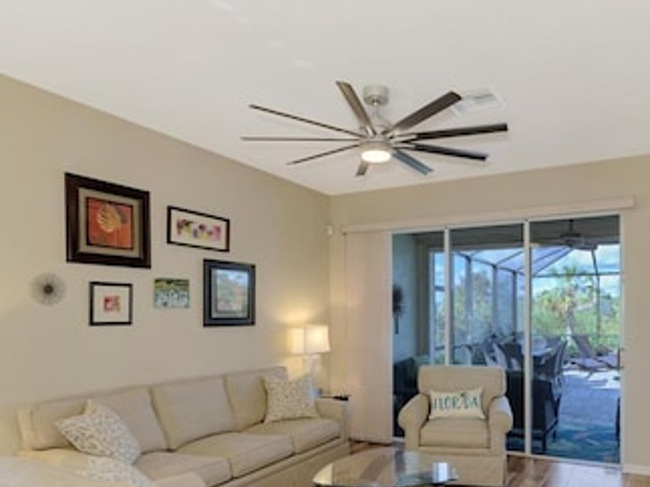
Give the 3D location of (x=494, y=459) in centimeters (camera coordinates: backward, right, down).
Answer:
(-382, 131, 168)

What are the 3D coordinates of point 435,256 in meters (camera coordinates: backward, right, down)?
(-5.46, 1.18, 0.15)

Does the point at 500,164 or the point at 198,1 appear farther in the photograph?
the point at 500,164

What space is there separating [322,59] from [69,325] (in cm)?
229

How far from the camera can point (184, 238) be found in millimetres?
4473

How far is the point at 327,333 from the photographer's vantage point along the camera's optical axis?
5.42m

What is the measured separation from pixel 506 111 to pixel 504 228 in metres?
1.78

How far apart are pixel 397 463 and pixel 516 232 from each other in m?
2.68

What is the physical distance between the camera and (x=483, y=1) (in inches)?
93.0

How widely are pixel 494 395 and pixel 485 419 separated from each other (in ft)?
0.87

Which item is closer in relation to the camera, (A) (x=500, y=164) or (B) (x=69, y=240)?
(B) (x=69, y=240)

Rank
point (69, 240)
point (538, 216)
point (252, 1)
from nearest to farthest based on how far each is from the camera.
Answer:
point (252, 1), point (69, 240), point (538, 216)

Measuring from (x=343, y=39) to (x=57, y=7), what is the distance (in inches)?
49.3

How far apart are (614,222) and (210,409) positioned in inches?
147

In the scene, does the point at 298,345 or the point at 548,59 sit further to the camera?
the point at 298,345

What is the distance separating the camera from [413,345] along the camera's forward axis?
555 cm

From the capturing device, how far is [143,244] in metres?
4.17

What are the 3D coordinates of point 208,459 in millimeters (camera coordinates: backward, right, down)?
(-3327, -697, 1350)

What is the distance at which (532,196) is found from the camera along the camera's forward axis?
15.9 feet

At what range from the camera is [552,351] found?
4660mm

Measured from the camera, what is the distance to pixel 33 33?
3001 mm

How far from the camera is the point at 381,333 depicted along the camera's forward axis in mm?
5558

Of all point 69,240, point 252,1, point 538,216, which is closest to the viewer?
point 252,1
